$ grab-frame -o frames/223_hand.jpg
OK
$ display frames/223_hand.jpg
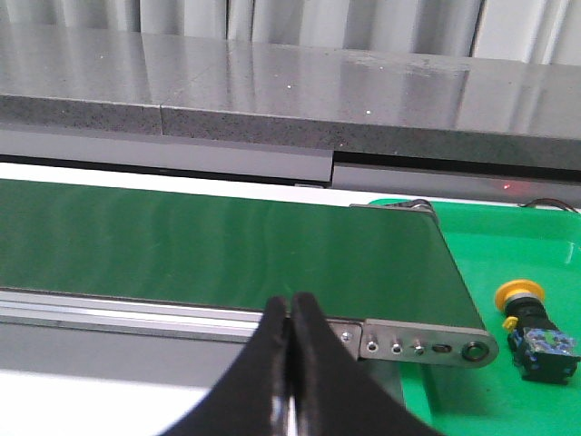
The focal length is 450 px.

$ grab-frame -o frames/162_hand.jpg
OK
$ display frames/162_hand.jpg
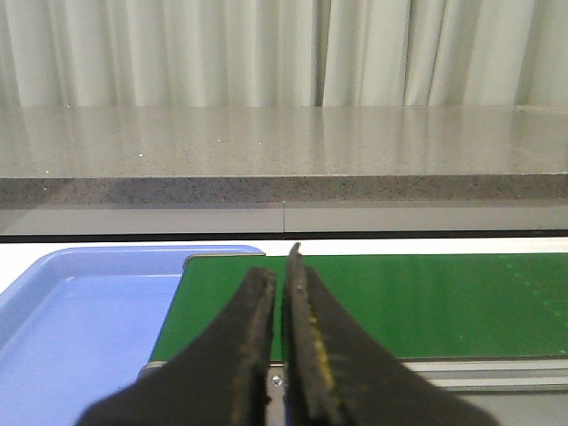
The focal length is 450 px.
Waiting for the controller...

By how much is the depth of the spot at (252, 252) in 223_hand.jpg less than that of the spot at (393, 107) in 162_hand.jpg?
0.766 m.

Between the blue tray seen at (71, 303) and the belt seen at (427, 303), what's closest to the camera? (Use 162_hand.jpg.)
The belt.

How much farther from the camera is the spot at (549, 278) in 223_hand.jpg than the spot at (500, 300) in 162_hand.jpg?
0.077 m.

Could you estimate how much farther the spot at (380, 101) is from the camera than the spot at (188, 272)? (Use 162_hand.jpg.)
0.673 m.

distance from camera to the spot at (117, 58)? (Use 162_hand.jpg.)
1.037 m.

